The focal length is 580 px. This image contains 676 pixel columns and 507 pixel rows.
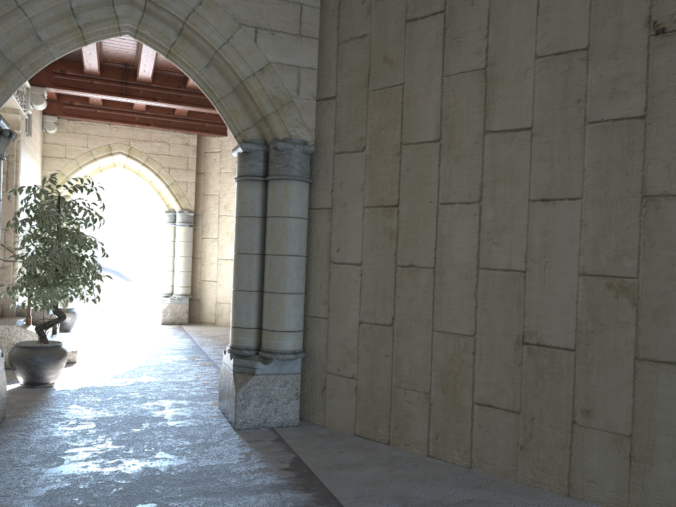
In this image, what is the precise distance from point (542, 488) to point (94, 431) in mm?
2431

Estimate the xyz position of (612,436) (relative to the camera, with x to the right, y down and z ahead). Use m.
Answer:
(1.19, 0.67, 2.54)

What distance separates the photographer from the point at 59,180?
835cm

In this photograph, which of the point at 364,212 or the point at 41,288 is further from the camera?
the point at 41,288

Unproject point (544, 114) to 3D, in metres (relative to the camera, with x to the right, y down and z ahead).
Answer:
(0.97, -0.78, 2.75)

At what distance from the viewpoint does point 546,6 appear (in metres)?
2.75

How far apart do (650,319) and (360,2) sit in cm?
239

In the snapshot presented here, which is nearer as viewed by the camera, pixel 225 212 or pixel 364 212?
pixel 364 212

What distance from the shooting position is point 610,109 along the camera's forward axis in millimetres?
2558

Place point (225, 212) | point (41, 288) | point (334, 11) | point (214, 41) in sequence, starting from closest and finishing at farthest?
point (214, 41), point (334, 11), point (41, 288), point (225, 212)

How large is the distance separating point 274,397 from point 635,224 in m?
2.18

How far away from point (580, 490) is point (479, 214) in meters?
1.37

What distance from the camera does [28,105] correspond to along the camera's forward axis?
6.59 meters

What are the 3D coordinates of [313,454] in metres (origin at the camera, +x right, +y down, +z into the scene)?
(-0.13, 0.92, 3.10)

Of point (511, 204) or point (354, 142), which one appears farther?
point (354, 142)

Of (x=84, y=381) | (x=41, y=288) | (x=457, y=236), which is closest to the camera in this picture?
(x=457, y=236)

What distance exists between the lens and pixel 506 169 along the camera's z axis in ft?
9.42

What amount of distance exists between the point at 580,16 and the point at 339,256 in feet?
5.80

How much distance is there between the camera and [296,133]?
141 inches

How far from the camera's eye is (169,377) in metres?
4.94

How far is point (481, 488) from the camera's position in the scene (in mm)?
2712

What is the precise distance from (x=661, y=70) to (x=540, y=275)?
0.99 metres

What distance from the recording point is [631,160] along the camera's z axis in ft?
8.20
